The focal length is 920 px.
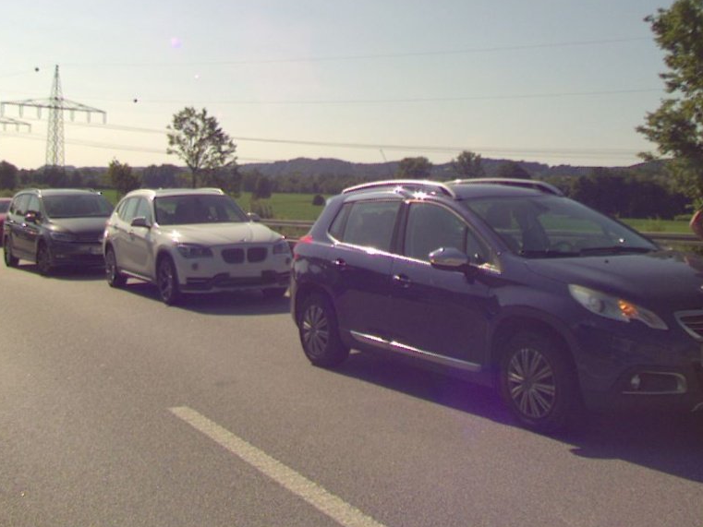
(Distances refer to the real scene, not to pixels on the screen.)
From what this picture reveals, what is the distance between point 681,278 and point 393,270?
6.76ft

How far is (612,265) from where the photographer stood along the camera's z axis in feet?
19.0

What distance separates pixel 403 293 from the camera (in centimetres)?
684

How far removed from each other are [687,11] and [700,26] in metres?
0.58

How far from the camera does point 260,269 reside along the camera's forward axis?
12.1m

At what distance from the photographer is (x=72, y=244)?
54.1ft

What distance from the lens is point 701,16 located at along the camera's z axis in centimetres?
2847

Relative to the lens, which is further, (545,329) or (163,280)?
(163,280)

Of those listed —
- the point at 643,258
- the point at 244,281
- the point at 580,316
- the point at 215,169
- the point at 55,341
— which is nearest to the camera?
the point at 580,316

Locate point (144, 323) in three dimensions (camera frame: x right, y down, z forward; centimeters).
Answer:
(-241, 68, 1062)

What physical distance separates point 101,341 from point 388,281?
3.81m

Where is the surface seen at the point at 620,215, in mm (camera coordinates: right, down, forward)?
(1968, -355, 7045)

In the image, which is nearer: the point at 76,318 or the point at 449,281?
the point at 449,281

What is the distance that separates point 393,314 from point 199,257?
17.7 feet

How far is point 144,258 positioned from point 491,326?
7.95 m

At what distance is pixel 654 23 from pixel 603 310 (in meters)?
27.1

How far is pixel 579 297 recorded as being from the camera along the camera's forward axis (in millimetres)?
5529

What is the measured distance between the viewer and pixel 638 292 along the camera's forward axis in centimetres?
547

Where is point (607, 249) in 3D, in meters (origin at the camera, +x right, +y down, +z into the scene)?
(1.64, -0.10, 6.19)

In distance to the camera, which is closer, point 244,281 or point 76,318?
point 76,318

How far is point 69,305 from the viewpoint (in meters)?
12.6

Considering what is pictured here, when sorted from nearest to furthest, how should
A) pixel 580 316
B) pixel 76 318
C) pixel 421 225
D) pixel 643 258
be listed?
pixel 580 316
pixel 643 258
pixel 421 225
pixel 76 318

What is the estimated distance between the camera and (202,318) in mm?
11120
